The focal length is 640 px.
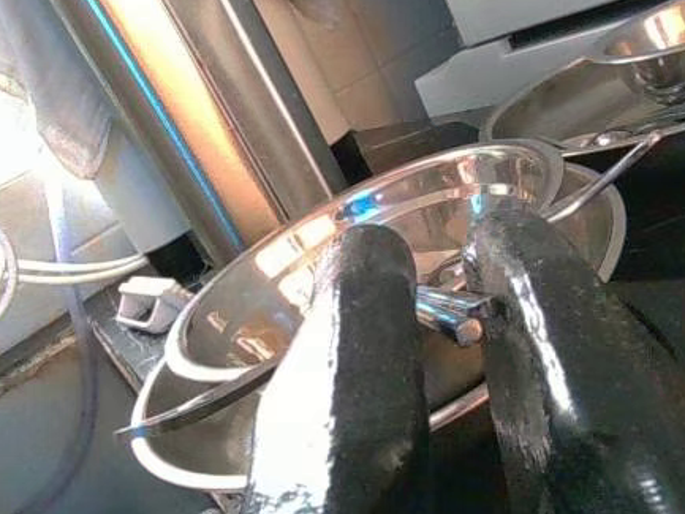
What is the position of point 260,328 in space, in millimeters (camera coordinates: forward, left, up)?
(244, 31, -27)

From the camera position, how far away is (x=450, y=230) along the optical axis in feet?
0.781

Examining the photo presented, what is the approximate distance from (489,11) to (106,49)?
0.308 meters

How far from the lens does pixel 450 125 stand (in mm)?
530

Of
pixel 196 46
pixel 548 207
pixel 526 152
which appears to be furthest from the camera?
pixel 196 46

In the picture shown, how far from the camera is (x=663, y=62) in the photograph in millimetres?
270

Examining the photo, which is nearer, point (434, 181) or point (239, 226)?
point (434, 181)

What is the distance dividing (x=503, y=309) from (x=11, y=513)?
1.859 ft

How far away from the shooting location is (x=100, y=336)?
49.6 cm

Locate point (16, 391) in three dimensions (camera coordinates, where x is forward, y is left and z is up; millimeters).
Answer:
(519, 259, -107)

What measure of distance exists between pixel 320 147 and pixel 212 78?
0.080 metres

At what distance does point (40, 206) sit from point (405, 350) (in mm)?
556

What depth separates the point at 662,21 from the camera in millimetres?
323

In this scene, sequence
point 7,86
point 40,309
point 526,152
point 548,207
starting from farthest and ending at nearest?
1. point 40,309
2. point 7,86
3. point 526,152
4. point 548,207

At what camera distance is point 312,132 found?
0.414 meters

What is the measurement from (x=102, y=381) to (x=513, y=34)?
45.0 centimetres

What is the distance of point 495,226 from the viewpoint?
0.087 m

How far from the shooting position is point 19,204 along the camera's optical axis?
54.9 centimetres

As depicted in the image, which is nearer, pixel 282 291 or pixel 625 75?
pixel 282 291

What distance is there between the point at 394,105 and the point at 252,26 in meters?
0.318

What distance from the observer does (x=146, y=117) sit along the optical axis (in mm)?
388

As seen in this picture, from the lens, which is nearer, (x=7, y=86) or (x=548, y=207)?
(x=548, y=207)

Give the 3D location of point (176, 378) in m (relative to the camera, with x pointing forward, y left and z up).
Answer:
(0.240, 0.062, -0.045)
